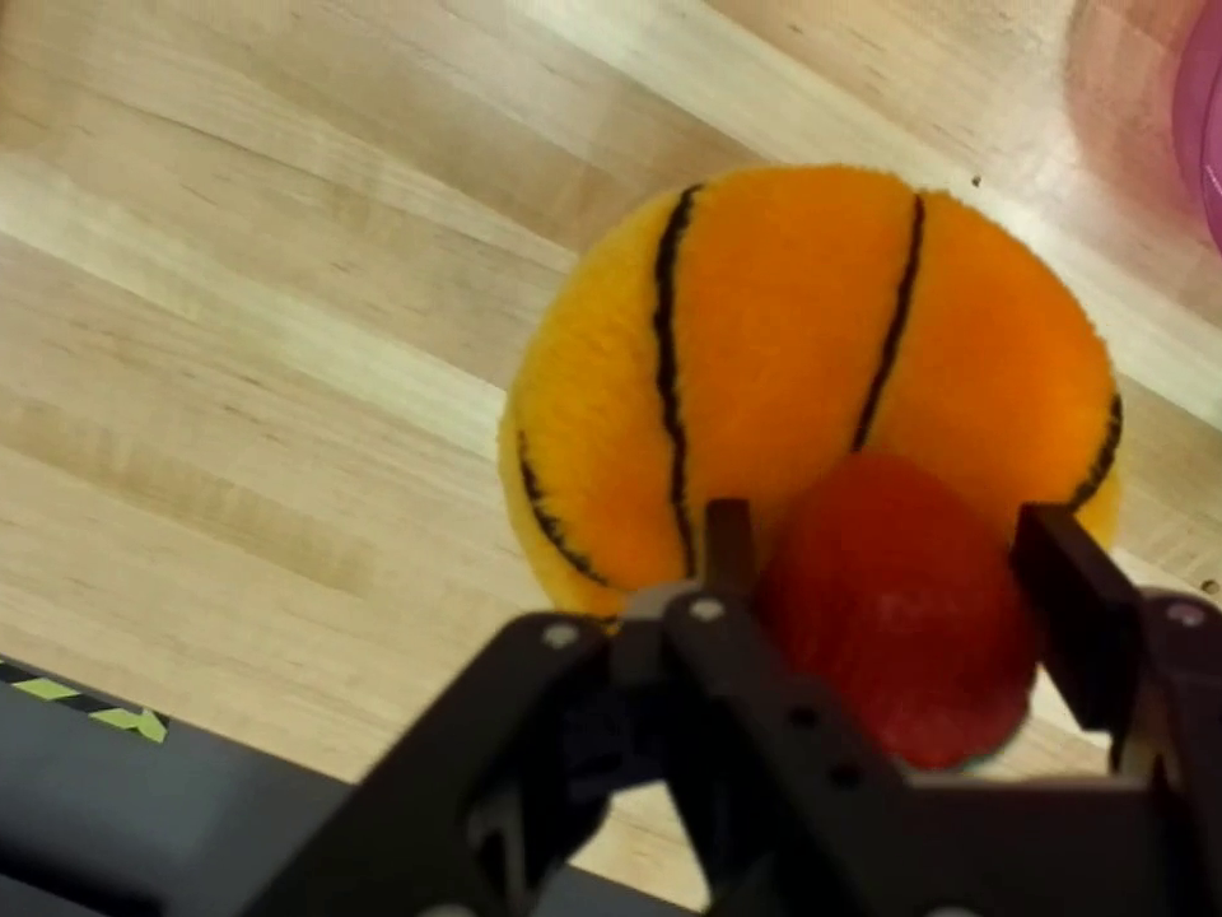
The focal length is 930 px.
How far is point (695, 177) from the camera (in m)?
0.271
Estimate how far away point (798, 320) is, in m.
0.170
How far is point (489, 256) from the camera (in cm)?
28.4
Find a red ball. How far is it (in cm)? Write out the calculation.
Pixel: (904, 624)
Edge pixels: (797, 506), (1023, 719)
Size in pixels = sqrt((1023 - 797)^2 + (719 - 506)^2) = 311 px
Physical size ≈ 4.8 cm
Depth = focal length * physical size / size in pixels = 930 * 4.8 / 311 = 14.4 cm
